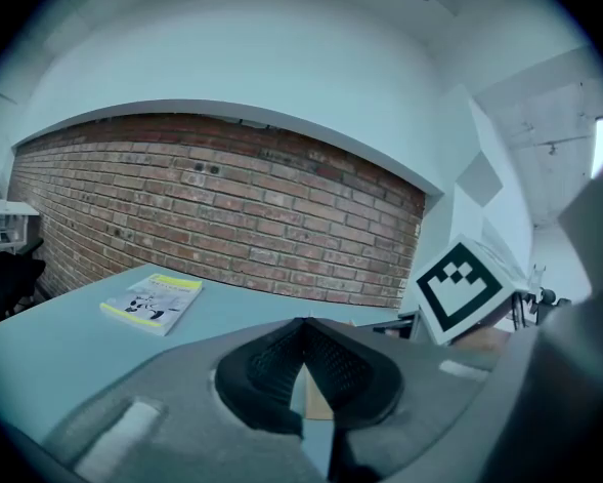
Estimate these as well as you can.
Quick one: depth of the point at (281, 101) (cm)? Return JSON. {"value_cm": 44.4}
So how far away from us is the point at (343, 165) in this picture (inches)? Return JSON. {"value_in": 25.4}
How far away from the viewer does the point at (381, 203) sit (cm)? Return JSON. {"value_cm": 69.4}
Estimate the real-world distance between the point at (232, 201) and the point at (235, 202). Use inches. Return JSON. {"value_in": 0.5}
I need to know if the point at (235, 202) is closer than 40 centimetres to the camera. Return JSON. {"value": false}
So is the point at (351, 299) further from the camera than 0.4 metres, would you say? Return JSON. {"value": true}
